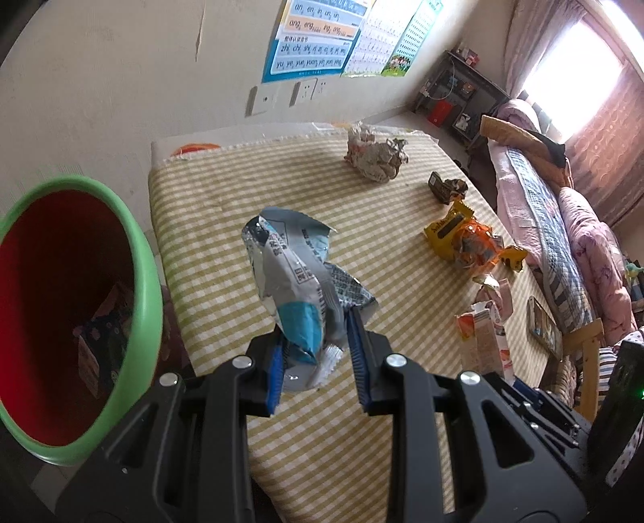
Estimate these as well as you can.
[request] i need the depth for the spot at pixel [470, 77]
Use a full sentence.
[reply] From the viewpoint of this photo, the spot at pixel [470, 77] is 156.9 cm away.
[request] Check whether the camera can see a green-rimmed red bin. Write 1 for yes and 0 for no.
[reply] 1
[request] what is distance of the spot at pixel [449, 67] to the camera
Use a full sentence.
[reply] The spot at pixel [449, 67] has a depth from the camera of 157.7 cm.
